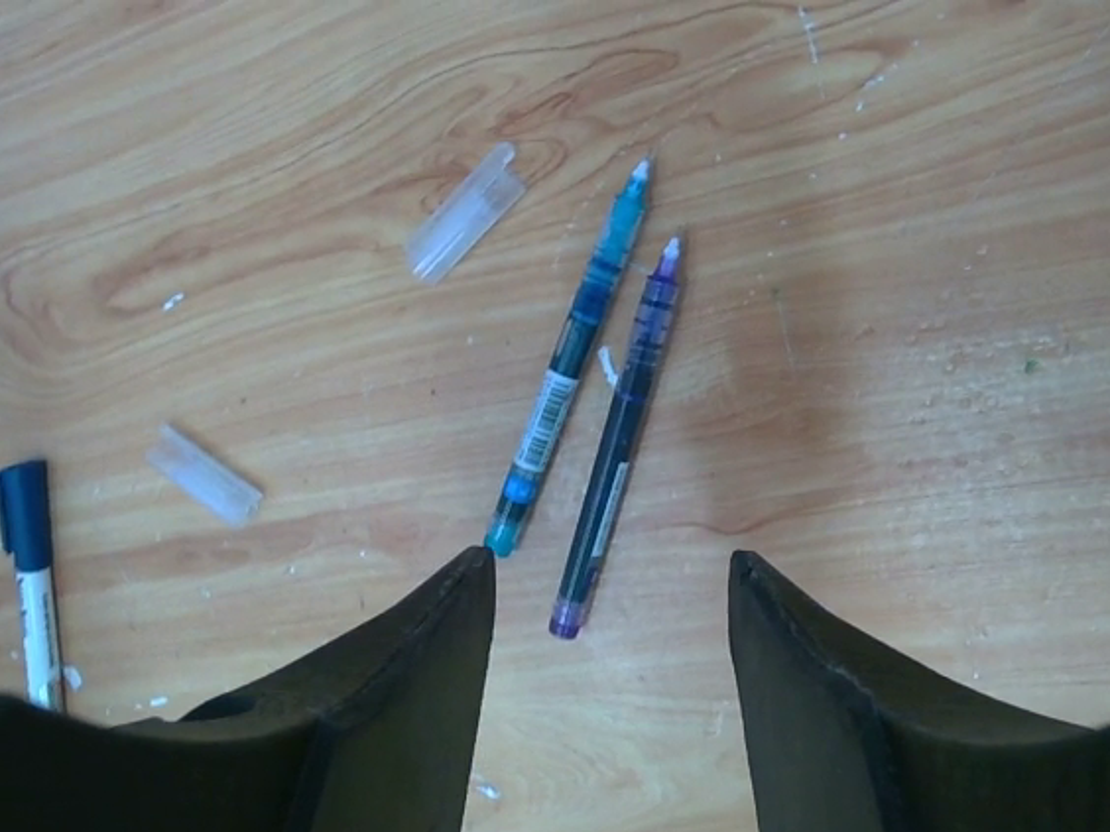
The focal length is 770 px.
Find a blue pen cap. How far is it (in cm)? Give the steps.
Position in the image: (34, 526)
Opposite edges: (19, 462), (27, 572)
Apparent size = sqrt((27 - 19)^2 + (572 - 462)^2) = 110 px
Real size ≈ 4.2 cm
Distance from the camera = focal length * real size / apparent size = 770 * 4.2 / 110 = 29.4 cm
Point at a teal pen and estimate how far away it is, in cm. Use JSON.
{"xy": [611, 256], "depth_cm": 20.6}
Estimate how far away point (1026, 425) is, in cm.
19.5
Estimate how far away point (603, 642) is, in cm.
23.7
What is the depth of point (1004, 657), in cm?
20.8
